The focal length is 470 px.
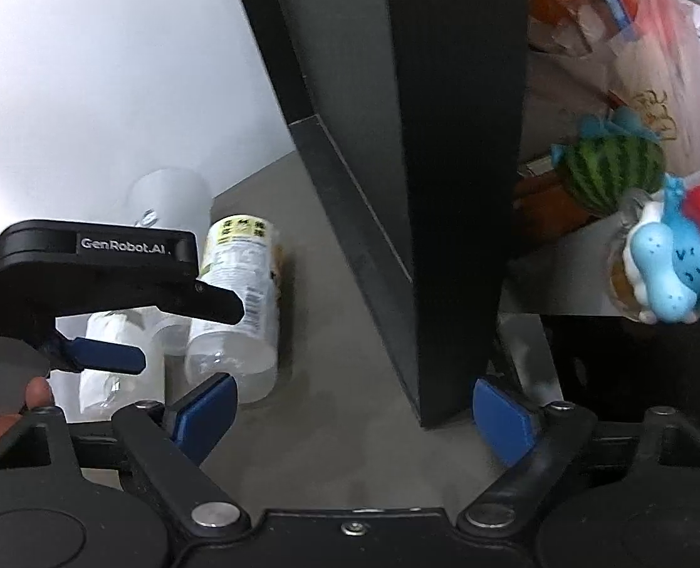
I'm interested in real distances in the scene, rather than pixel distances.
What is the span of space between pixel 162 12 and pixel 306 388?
1.142 feet

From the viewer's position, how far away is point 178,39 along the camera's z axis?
37.1 cm

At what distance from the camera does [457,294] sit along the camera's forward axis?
15.9 cm

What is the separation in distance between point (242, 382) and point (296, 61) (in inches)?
12.00

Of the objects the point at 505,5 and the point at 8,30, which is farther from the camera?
the point at 8,30

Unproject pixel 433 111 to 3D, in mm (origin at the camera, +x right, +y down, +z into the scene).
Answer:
(19, -40, 101)

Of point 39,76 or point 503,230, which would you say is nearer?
point 503,230

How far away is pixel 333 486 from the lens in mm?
254

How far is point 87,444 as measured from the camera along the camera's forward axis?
79 millimetres

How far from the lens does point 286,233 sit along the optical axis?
39.6cm

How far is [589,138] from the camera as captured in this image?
0.131 m

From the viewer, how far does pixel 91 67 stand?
0.362 metres

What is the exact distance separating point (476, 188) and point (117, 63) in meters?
0.399

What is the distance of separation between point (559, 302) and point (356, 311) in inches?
5.70

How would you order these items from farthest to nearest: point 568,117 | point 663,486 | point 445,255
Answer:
point 568,117 > point 445,255 > point 663,486

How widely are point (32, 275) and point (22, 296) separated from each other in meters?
0.019

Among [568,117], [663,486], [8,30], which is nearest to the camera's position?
[663,486]

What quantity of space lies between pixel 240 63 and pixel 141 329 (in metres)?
0.264

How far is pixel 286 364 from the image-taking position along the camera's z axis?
0.319 metres

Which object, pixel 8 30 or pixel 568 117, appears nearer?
pixel 568 117

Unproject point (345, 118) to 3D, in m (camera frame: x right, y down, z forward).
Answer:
(-0.003, -0.122, 0.329)

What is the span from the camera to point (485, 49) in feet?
0.304

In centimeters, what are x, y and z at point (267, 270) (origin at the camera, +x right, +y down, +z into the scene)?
(-5.7, -1.0, 32.3)
